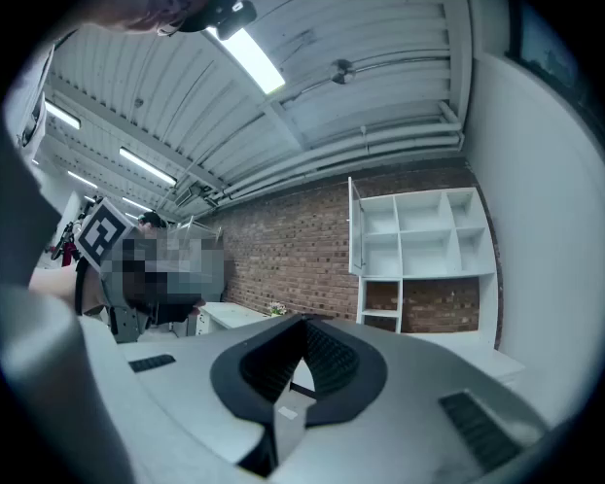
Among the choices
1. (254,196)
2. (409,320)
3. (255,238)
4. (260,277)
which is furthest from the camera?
(254,196)

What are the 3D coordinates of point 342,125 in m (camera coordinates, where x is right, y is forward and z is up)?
(0.473, 1.419, 1.363)

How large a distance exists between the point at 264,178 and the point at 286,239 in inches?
40.82

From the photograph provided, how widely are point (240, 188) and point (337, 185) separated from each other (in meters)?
1.654

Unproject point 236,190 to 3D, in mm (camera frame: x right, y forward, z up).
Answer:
(-1172, 2409, 928)

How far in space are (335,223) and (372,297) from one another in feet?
2.781

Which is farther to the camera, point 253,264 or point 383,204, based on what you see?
point 253,264

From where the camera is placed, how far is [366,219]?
1335 mm

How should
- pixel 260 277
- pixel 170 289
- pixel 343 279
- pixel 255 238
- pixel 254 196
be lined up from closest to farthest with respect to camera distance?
pixel 170 289 → pixel 343 279 → pixel 260 277 → pixel 255 238 → pixel 254 196

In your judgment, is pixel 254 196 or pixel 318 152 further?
pixel 254 196

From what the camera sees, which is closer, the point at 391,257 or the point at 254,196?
the point at 391,257

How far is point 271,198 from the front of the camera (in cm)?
224.9

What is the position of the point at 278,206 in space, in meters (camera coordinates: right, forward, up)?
(-0.351, 2.106, 0.523)

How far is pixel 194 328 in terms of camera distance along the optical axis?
162.1cm

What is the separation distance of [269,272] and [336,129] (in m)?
1.950

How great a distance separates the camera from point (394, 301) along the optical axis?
1.071m

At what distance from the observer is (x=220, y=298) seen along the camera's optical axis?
2152 millimetres

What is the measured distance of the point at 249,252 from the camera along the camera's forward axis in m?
2.133

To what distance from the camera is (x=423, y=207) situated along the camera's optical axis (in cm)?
107.2

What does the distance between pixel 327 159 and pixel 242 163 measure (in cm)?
147.2

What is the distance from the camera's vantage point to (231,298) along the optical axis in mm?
2035

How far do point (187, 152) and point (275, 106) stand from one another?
70.48 inches

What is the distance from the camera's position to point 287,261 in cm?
174.0
